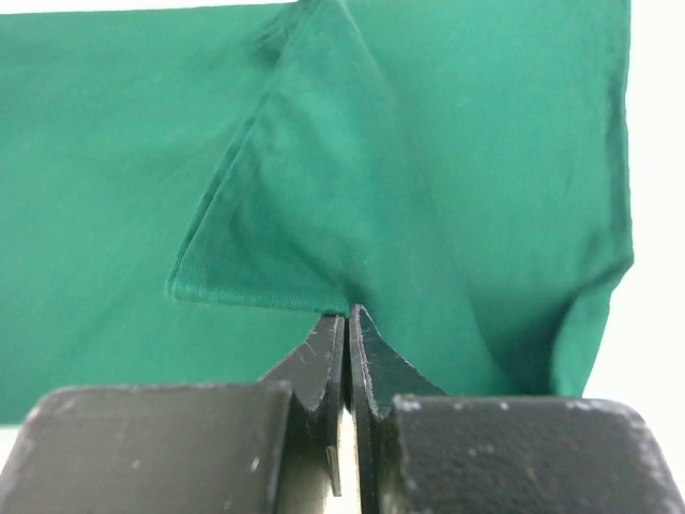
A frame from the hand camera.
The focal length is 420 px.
Estimate how far from the lens the spot at (x=364, y=80) is. I need it in inches.
11.4
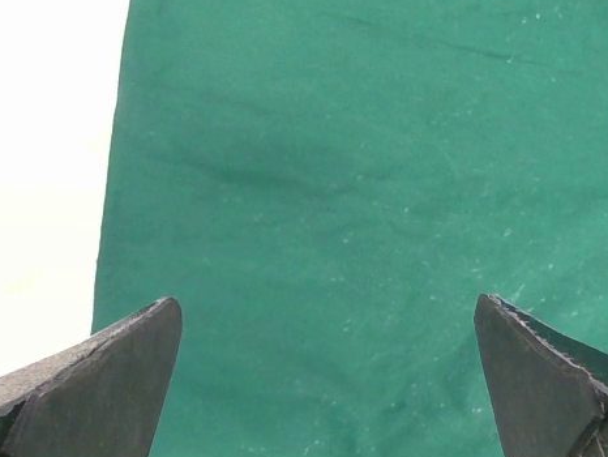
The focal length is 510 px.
Estimate how far from the lens the spot at (x=423, y=65) is. I need it in inches.
10.6
